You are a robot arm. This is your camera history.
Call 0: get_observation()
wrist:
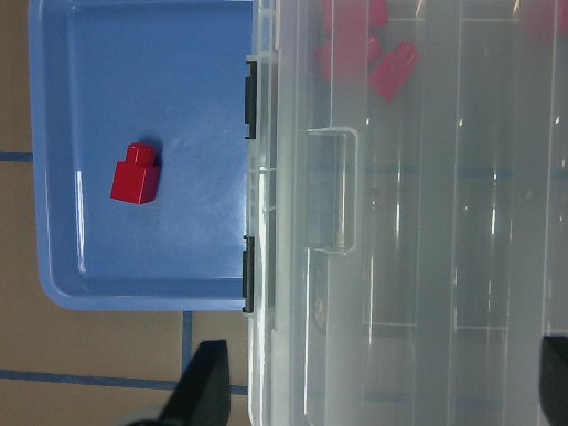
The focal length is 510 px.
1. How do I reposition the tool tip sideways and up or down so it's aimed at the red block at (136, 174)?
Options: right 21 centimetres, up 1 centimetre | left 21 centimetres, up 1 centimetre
left 21 centimetres, up 1 centimetre
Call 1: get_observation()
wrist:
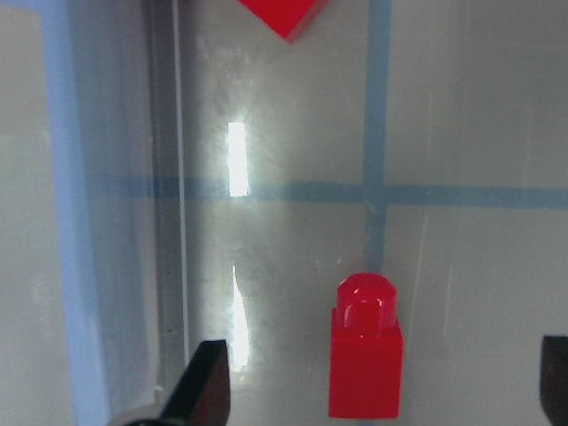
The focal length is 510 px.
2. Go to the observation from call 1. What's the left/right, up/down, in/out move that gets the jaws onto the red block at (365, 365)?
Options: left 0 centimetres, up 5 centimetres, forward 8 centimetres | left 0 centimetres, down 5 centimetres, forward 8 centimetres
left 0 centimetres, down 5 centimetres, forward 8 centimetres
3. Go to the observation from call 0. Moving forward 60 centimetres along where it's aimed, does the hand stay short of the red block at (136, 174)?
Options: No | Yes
No
